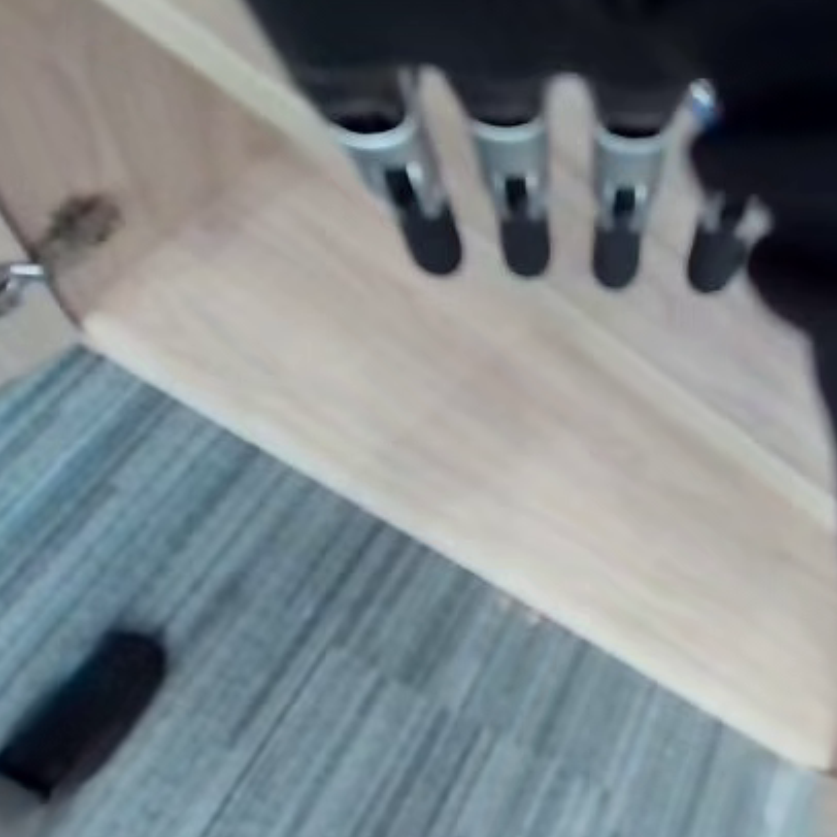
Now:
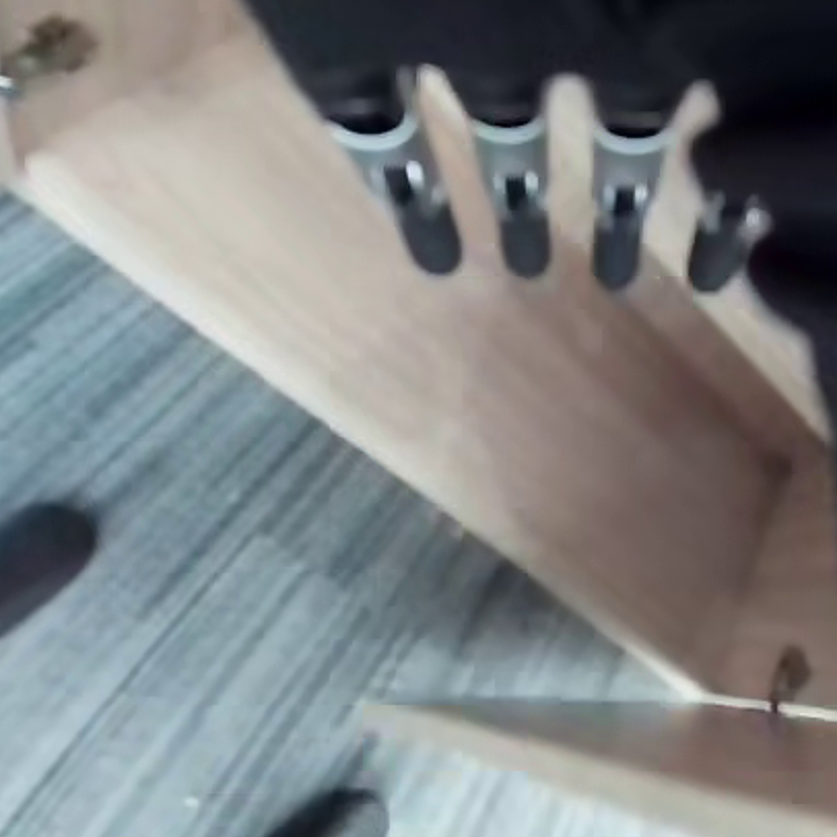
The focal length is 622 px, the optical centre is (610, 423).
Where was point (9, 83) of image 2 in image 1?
[39, 270]
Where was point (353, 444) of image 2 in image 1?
[417, 539]
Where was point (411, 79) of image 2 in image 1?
on the gripper
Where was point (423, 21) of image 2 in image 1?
on the gripper
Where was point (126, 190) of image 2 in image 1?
[177, 333]
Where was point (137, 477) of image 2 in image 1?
[216, 605]
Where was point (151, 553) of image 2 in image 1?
[234, 679]
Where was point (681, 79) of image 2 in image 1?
on the gripper
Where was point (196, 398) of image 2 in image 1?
[266, 518]
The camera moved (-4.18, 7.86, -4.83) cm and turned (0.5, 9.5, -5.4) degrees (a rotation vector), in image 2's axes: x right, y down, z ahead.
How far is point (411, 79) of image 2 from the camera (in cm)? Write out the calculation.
In image 1: it moves with the camera, so can't triangulate
Depth ≈ 8.8 cm
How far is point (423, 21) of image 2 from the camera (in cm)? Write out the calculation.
In image 1: it moves with the camera, so can't triangulate
Depth ≈ 6.3 cm
